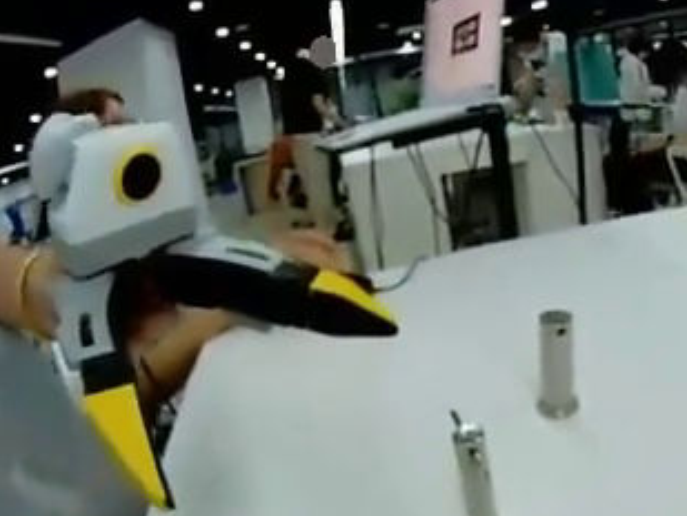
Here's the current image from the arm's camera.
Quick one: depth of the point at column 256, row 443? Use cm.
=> 30.7 centimeters.
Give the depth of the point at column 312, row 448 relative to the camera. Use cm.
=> 28.8 centimeters.
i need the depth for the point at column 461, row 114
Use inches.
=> 24.3 inches.
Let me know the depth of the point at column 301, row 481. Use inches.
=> 10.2 inches.
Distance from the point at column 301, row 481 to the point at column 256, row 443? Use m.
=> 0.060 meters.
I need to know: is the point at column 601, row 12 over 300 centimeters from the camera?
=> Nope.
